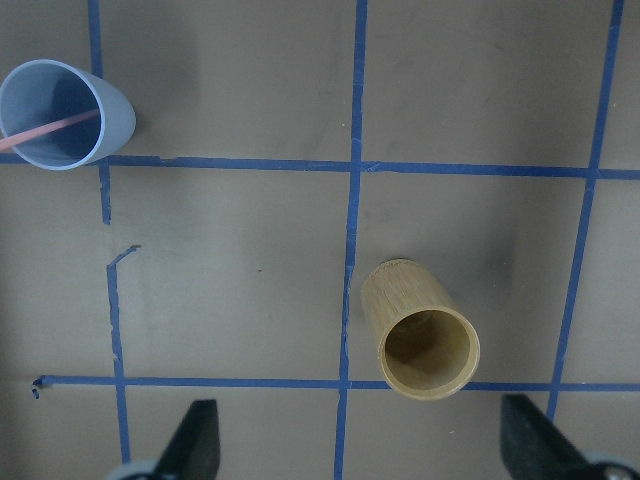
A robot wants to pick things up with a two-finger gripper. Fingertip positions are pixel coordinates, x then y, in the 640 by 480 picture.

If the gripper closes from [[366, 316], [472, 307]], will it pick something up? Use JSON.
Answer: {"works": true}

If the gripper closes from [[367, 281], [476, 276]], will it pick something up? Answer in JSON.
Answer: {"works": false, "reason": "slips"}

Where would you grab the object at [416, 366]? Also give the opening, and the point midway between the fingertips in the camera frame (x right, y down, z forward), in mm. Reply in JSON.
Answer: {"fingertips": [[372, 361], [469, 315]], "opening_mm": 90, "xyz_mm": [83, 83, 394]}

